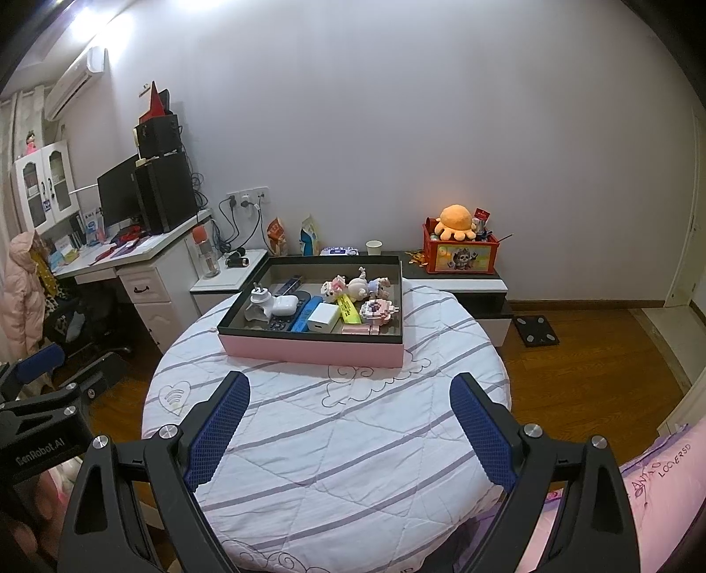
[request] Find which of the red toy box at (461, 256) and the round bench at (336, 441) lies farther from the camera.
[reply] The red toy box is the farther one.
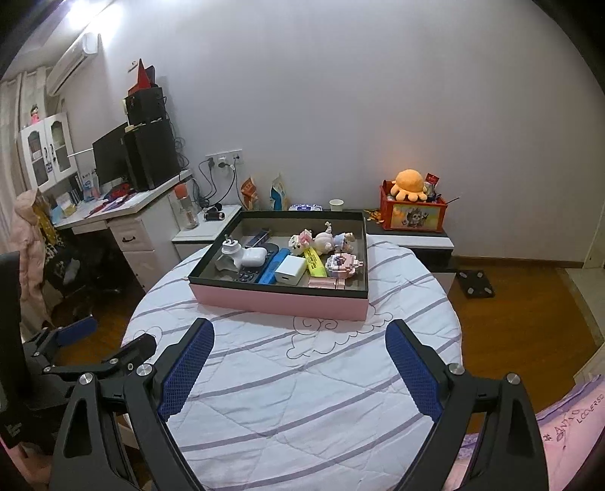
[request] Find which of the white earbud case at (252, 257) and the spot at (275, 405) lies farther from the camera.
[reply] The white earbud case at (252, 257) is the farther one.
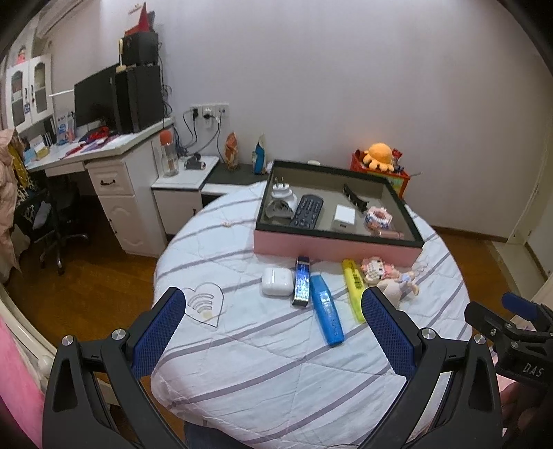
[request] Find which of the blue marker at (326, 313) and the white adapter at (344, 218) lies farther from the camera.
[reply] The white adapter is the farther one.
